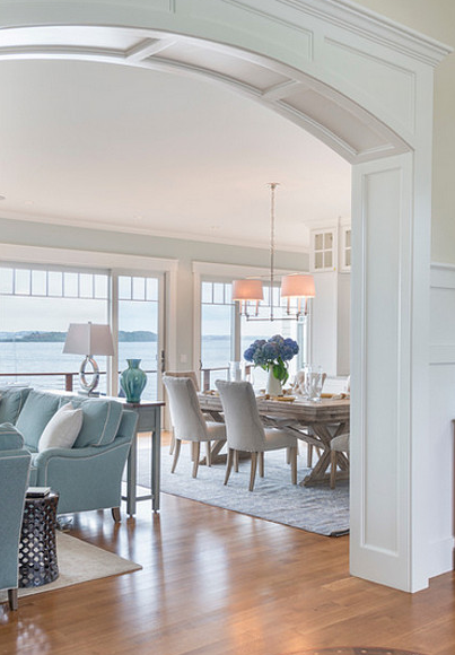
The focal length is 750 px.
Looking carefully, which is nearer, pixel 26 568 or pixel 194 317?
pixel 26 568

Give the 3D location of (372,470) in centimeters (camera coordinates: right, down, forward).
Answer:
(77, 76, 396)

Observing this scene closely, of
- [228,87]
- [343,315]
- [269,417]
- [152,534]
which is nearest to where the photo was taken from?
[228,87]

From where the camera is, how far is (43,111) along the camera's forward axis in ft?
17.3

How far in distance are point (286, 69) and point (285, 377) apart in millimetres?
4122

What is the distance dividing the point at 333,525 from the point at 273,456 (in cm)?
309

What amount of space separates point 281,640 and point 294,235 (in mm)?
8670

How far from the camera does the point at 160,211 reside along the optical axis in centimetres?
903

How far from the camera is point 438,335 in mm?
4022

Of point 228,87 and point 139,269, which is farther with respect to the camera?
point 139,269

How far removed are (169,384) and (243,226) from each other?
4.02 m

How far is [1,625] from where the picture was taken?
10.8 feet

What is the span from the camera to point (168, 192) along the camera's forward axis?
792 cm

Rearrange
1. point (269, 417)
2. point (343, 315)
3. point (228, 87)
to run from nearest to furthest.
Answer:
point (228, 87) → point (269, 417) → point (343, 315)

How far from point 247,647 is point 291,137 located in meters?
3.95

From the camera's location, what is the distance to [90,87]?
15.7ft

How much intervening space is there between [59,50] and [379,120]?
158 centimetres

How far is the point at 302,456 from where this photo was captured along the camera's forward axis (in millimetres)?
8200

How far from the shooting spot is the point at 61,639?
3119 millimetres

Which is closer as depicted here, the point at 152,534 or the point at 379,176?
the point at 379,176

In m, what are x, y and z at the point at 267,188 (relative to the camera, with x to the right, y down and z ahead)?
(0.41, -1.44, 7.73)

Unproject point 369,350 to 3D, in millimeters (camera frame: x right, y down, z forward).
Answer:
(752, 122, 3949)

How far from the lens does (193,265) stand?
10862mm
